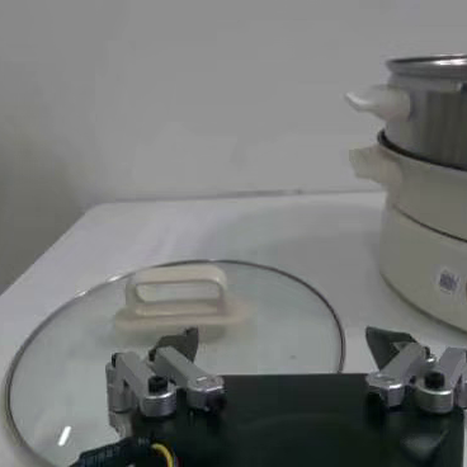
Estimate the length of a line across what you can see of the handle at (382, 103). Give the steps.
True span ≈ 5.1 cm
Edge pixels: (349, 103), (410, 103)
Apparent span = 410 - 349 = 61 px
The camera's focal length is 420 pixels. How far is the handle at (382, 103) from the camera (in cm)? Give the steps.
Depth = focal length * true span / apparent span = 420 * 5.1 / 61 = 35.1 cm
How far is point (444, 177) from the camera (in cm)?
32.6
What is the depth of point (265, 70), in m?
0.645
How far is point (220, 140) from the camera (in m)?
0.691
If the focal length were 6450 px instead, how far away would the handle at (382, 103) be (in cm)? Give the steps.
Depth = focal length * true span / apparent span = 6450 * 5.1 / 61 = 539.3 cm
